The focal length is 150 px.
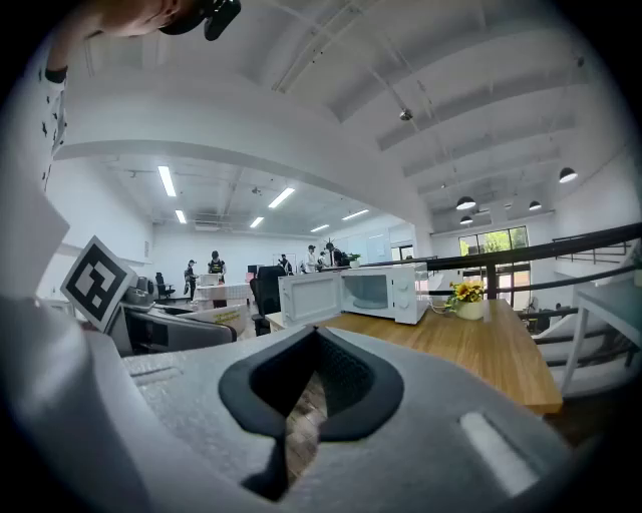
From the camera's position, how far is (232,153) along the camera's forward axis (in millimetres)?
1182

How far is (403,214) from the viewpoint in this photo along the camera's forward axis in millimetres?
3457

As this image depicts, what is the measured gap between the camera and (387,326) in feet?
1.958

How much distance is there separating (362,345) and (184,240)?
6.701 metres

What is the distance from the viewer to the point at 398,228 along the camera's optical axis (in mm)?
4832

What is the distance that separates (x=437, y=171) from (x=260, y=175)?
478.1 centimetres

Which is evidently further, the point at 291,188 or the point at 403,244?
the point at 403,244

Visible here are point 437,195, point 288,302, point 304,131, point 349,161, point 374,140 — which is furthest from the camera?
point 437,195

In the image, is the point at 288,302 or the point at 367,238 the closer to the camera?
the point at 288,302

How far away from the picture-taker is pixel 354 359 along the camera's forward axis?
67mm

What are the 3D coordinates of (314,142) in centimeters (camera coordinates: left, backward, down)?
(8.3, -179.9, -154.2)

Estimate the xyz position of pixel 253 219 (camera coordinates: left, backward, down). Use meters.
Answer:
(2.476, -5.245, -1.299)

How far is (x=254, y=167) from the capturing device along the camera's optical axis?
1451 mm

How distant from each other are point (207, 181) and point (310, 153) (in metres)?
3.141

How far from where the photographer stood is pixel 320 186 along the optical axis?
6.635 ft

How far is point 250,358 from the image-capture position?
62 millimetres

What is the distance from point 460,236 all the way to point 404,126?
4.334m

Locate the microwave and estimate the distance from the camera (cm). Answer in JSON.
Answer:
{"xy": [351, 294], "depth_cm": 94.9}
